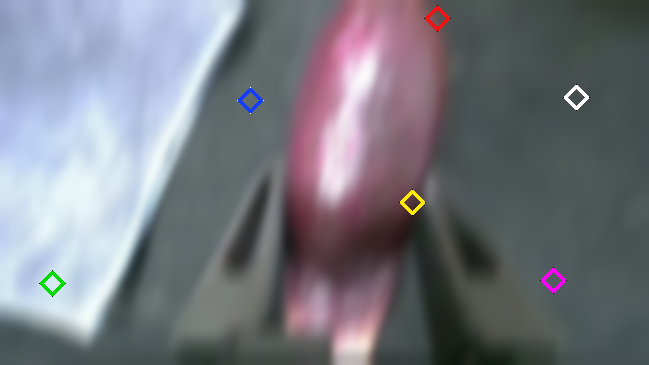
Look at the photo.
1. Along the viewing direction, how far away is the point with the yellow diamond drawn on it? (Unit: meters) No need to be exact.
0.10 m.
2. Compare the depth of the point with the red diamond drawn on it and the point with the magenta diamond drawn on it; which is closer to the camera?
The point with the red diamond drawn on it.
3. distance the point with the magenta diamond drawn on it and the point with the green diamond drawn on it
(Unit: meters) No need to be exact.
0.25 m.
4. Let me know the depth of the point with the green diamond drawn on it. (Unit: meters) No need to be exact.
0.15 m.
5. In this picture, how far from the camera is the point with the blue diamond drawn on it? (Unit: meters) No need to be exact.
0.15 m.
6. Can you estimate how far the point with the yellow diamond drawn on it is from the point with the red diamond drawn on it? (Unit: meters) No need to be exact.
0.10 m.
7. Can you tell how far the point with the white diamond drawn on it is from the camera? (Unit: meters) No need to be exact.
0.15 m.
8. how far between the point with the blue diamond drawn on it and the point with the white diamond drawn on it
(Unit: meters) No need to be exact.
0.15 m.
